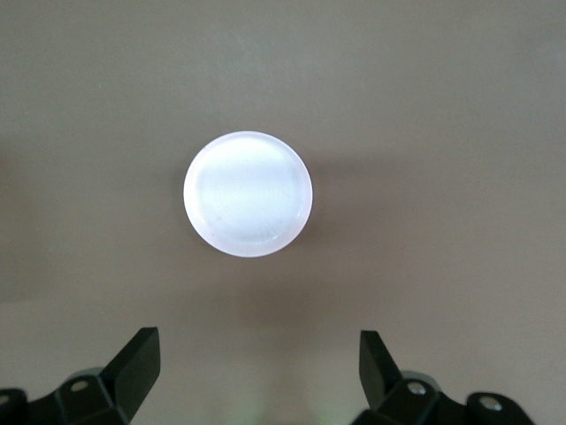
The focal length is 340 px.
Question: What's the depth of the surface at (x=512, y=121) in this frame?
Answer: It's 20 inches away.

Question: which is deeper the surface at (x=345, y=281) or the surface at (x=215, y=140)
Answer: The surface at (x=345, y=281) is the more distant one.

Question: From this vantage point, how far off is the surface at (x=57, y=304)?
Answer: Its depth is about 22 inches.

